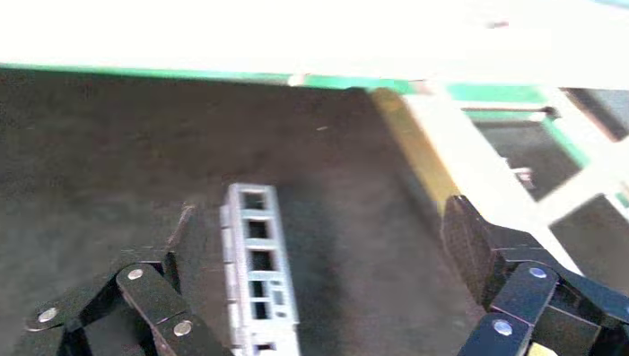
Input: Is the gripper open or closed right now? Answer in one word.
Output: Open
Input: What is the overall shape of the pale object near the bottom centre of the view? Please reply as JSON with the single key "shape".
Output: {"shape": "long rectangular block"}
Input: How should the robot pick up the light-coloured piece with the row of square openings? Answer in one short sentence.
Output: Grip it gently across its narrow sides and lift it straight up.
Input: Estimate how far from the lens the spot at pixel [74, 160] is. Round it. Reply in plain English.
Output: The camera is separated from the spot at pixel [74, 160] by 25 centimeters.
